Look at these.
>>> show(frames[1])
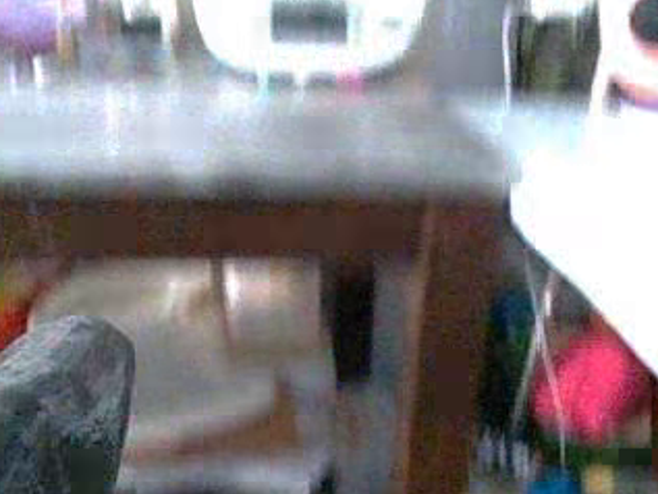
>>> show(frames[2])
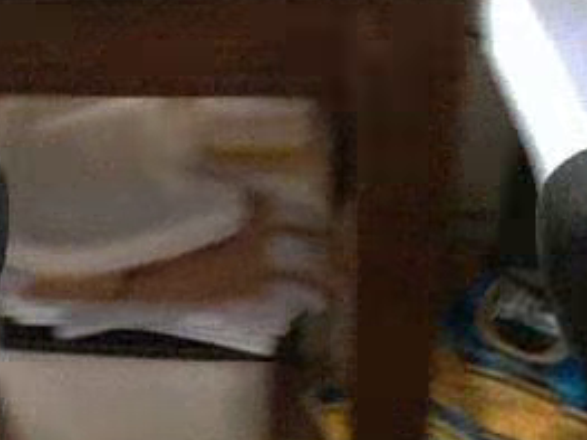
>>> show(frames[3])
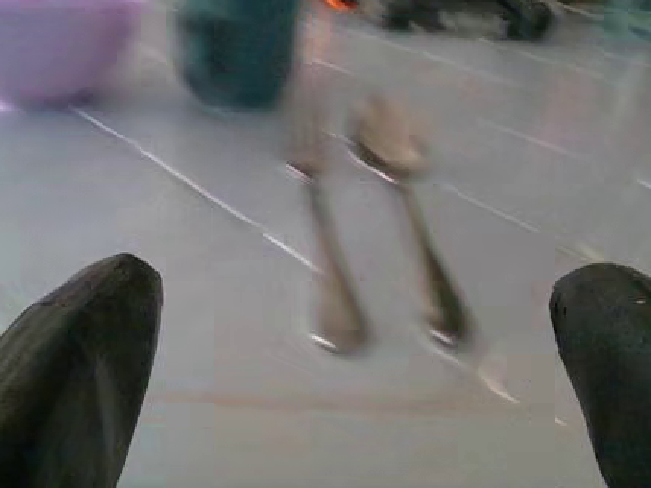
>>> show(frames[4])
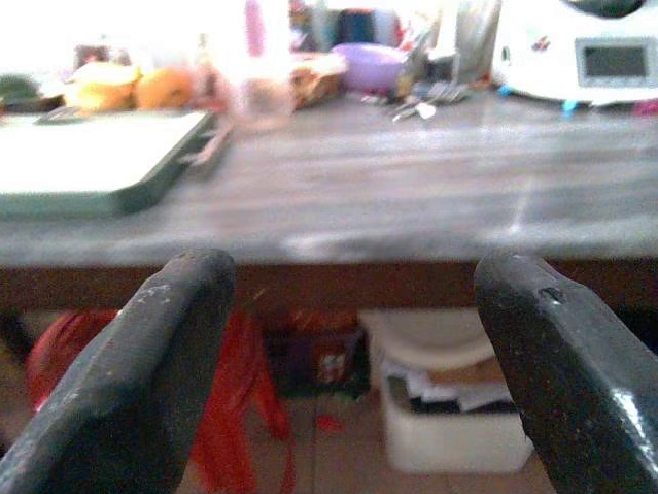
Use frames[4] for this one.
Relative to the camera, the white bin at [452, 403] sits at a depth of 75.2 centimeters.
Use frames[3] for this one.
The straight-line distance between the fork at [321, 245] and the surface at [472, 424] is 10.2 centimeters.
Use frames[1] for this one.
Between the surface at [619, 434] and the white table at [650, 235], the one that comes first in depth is the white table at [650, 235].
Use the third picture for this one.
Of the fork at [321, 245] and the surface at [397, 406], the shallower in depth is the surface at [397, 406].
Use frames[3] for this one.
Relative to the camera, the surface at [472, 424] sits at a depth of 17.9 centimeters.
